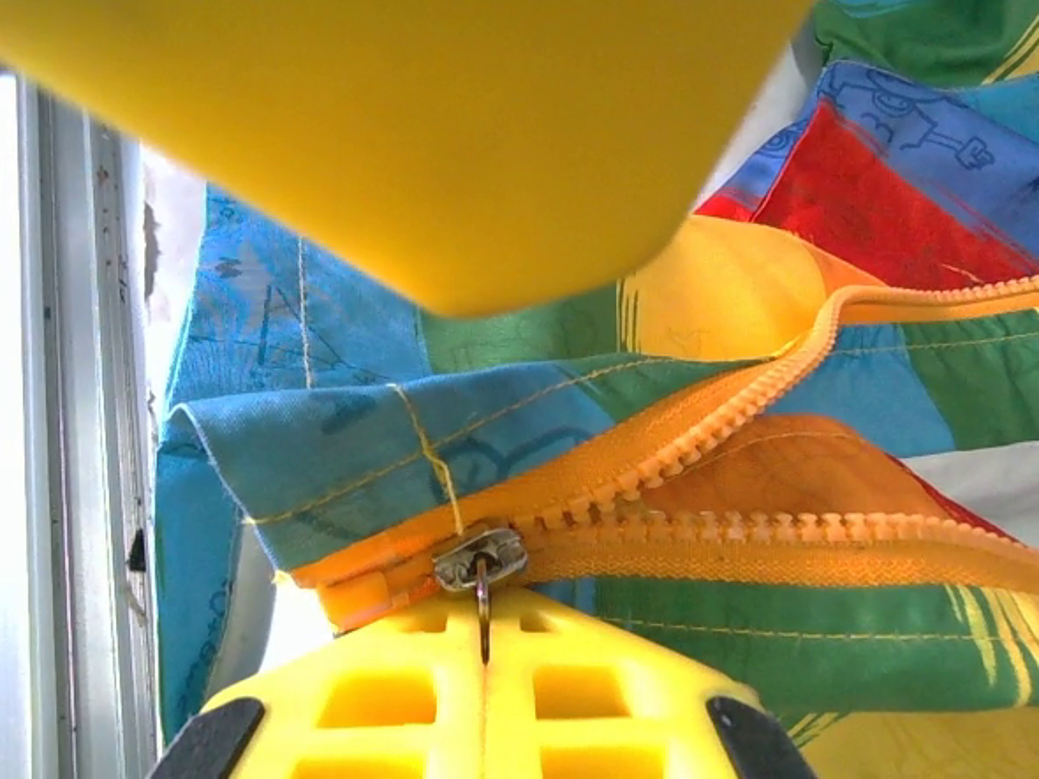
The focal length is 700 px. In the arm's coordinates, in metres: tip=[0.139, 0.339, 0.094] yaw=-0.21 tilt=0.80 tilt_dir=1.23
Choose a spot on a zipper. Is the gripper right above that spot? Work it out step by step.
Zipper: pixel (590, 531)
Spot straight below the gripper: (432, 618)
Gap right in the picture ≈ 0.016 m
Gap up in the picture ≈ 0.013 m
Picture right, in the arm's axes = (cos(yaw), sin(yaw)) = (cos(-0.21), sin(-0.21)) = (0.978, -0.208)
Picture up, in the arm's axes = (-sin(yaw), cos(yaw)) = (0.208, 0.978)
Move = gap right × picture right + gap up × picture up = 0.016 × (0.978, -0.208) + 0.013 × (0.208, 0.978) = (0.018, 0.009) m
Goal = tip + move = (0.139, 0.339) + (0.018, 0.009) = (0.157, 0.348) m
Distance to move = √(0.018² + 0.009²) = 0.02012 m
Lined up (within 0.02 m)? 0.02012 ≥ 0.02, so no
